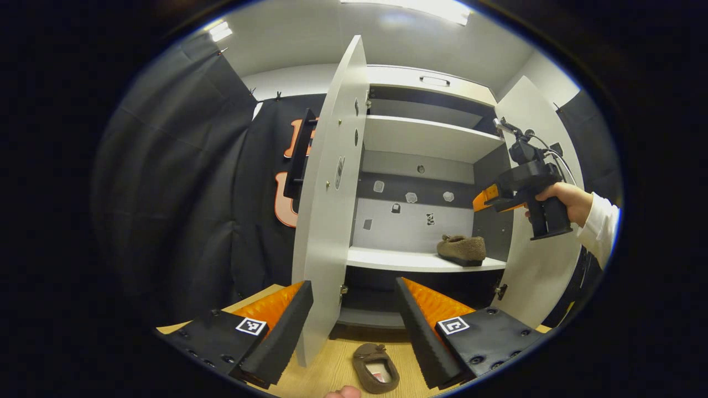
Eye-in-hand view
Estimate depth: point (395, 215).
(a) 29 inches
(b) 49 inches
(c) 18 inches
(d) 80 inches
a
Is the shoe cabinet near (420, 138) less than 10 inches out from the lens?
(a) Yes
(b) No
b
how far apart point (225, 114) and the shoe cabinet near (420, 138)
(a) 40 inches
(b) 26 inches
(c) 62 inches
a
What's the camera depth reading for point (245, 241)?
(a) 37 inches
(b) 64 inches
a
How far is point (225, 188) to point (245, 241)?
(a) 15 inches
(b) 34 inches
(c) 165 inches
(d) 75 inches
a
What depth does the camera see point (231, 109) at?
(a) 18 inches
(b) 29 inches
b
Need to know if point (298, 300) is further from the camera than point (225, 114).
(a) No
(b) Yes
a
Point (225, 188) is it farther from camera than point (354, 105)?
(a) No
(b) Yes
b
